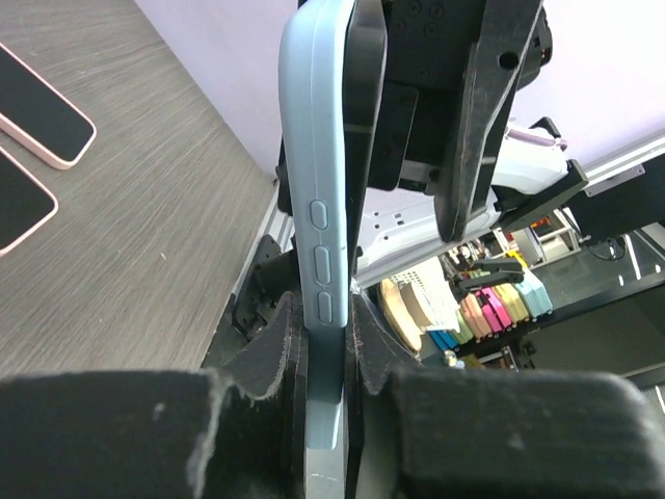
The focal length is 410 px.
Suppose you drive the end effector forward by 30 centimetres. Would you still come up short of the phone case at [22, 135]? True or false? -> false
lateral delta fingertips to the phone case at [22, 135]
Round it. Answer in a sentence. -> The side-to-side move that centers the gripper on the phone case at [22, 135] is 25 centimetres left.
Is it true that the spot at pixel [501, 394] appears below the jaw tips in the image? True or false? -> True.
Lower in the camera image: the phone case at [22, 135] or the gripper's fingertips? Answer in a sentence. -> In the camera image, the gripper's fingertips appear lower than the phone case at [22, 135].
